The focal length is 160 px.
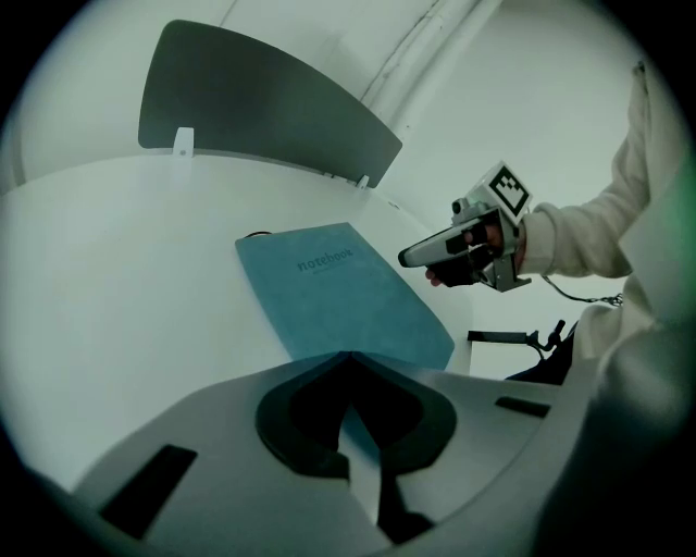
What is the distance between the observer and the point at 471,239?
0.17 m

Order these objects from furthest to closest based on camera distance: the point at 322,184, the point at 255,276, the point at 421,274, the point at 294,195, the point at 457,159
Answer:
the point at 457,159 → the point at 322,184 → the point at 421,274 → the point at 294,195 → the point at 255,276

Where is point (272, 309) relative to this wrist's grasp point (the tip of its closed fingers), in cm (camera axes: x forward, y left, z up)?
(1.1, 6.8, 2.6)

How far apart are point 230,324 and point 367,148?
2.144ft

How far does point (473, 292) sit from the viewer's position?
47.0 centimetres

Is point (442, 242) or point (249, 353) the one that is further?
point (442, 242)

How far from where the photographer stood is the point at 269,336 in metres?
0.11

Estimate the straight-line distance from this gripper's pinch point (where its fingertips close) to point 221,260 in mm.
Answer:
142

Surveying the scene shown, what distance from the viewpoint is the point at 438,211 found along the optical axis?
74.7cm

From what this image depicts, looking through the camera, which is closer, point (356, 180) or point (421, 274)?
point (421, 274)

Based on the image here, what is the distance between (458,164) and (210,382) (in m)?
0.99

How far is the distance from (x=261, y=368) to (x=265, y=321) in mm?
36

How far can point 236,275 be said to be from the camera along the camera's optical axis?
127 millimetres

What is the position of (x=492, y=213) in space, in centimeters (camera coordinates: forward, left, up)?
(15.0, -16.8, 7.2)

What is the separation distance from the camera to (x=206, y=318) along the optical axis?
9.3 cm

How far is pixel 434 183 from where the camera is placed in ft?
2.28

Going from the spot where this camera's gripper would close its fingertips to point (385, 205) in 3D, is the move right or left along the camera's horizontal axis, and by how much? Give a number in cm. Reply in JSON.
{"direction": "right", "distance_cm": 14.5}

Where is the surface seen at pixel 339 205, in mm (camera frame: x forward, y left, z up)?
(368, 21, 165)

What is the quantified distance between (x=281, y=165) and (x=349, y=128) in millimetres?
237

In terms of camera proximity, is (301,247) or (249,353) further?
(301,247)

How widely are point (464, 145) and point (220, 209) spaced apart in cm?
94.4

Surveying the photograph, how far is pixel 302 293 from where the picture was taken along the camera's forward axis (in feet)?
0.46

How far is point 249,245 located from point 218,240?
36 mm

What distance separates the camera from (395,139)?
53.5cm

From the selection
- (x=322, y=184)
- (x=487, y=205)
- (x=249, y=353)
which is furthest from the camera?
(x=322, y=184)

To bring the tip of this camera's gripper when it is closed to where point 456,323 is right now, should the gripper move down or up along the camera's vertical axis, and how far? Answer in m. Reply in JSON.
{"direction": "down", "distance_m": 0.040}

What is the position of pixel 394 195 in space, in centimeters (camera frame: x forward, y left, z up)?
(82.4, -24.7, 43.4)
